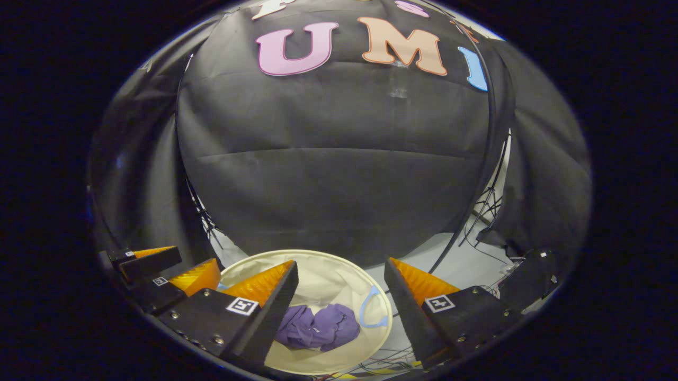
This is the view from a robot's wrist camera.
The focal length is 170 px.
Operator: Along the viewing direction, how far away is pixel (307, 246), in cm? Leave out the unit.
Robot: 68.8
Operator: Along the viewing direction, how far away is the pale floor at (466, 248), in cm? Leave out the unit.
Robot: 95.8
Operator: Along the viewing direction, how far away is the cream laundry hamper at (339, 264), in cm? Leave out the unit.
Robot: 45.9
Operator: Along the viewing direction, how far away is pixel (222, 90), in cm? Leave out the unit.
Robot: 34.2
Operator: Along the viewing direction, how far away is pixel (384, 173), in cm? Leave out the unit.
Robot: 55.2
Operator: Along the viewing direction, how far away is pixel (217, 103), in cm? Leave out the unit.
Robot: 35.9
